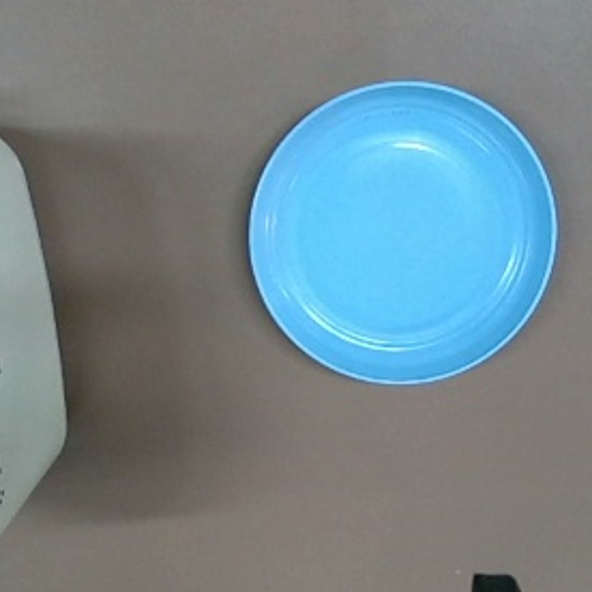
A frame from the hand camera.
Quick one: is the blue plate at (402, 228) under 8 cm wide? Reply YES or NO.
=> NO
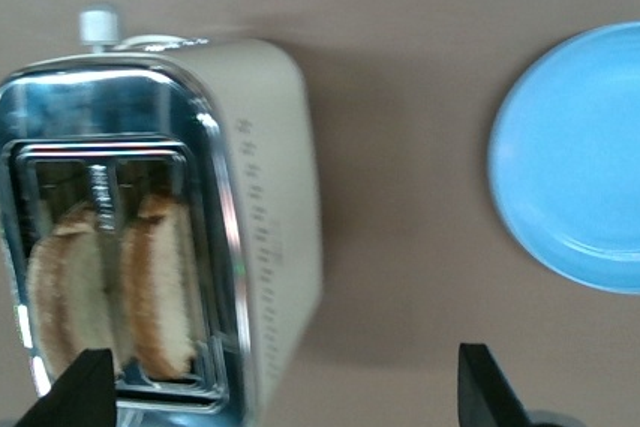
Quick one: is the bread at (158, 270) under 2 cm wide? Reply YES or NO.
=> NO
